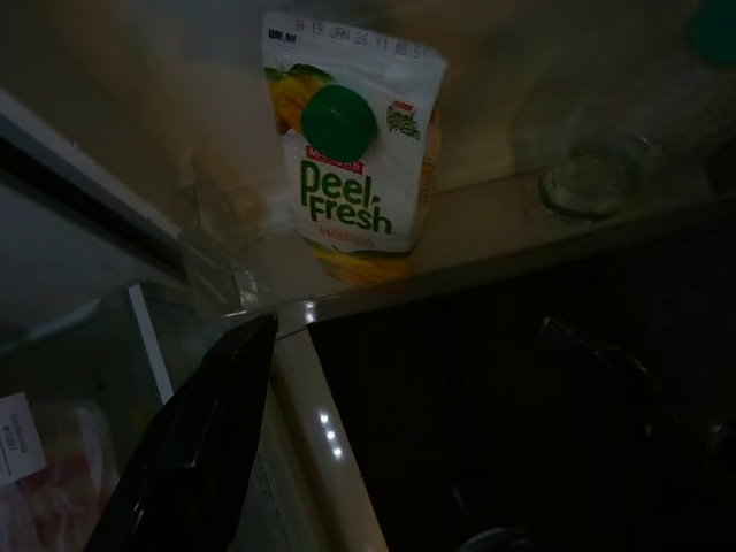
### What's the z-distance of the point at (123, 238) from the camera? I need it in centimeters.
32.3 centimeters

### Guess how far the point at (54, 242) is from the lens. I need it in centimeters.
29.4 centimeters

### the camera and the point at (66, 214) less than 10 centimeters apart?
Nope

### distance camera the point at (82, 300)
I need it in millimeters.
373 millimeters

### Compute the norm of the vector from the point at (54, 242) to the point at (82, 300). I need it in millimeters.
96 millimeters

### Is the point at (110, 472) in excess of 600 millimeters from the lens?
Nope

